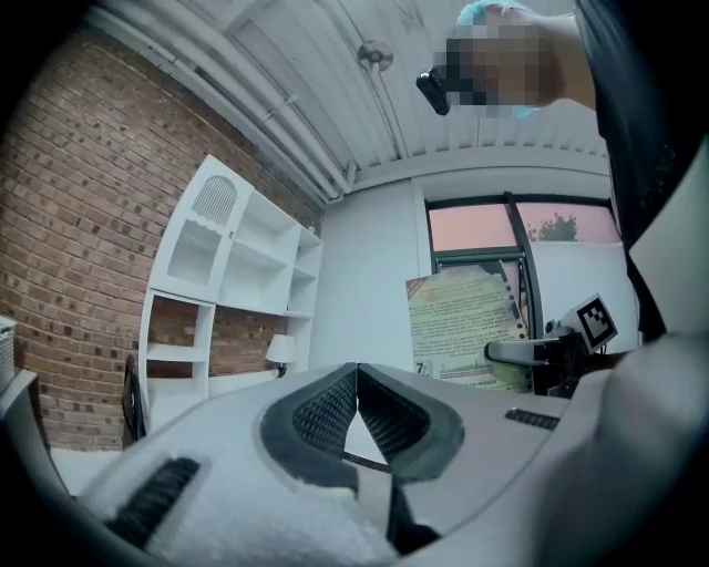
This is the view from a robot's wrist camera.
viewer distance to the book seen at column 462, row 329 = 215 mm
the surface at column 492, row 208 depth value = 1443 mm
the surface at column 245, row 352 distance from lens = 1007 mm
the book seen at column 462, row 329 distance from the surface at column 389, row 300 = 1164 mm
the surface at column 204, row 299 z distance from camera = 570 mm
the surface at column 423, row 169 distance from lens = 1454 mm
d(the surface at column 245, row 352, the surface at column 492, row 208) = 2660 mm
